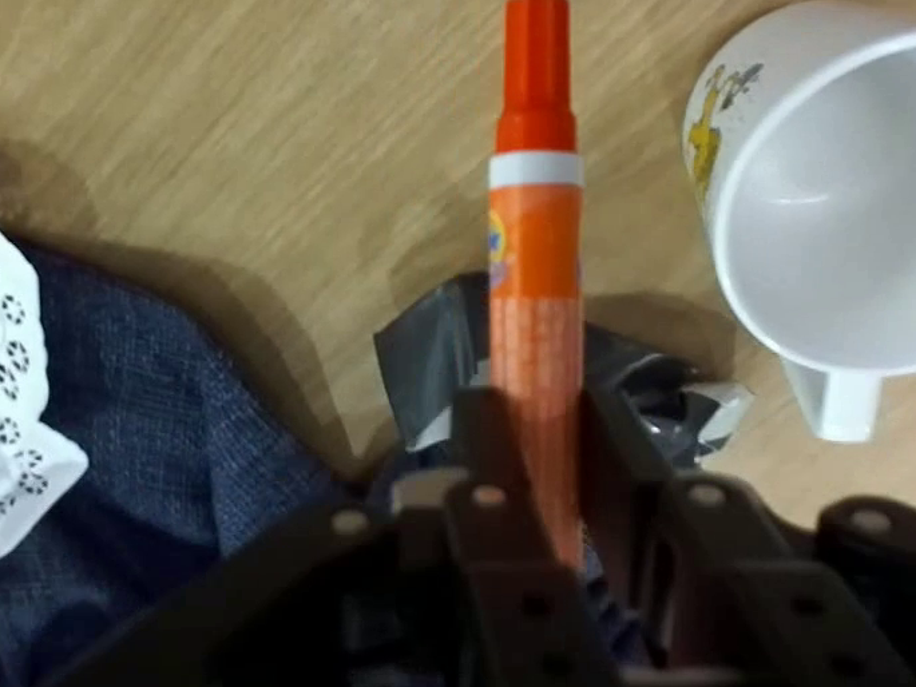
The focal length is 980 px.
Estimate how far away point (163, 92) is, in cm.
33.3
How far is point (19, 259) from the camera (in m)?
0.338
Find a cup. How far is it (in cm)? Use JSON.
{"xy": [901, 143], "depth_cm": 31.3}
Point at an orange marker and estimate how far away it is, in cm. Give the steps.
Location: (539, 166)
Edges: (491, 280), (579, 280)
Apparent size = 579 - 491 = 88 px
Real size ≈ 1.5 cm
Distance from the camera = focal length × real size / apparent size = 980 × 1.5 / 88 = 16.7 cm
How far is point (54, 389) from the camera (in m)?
0.388
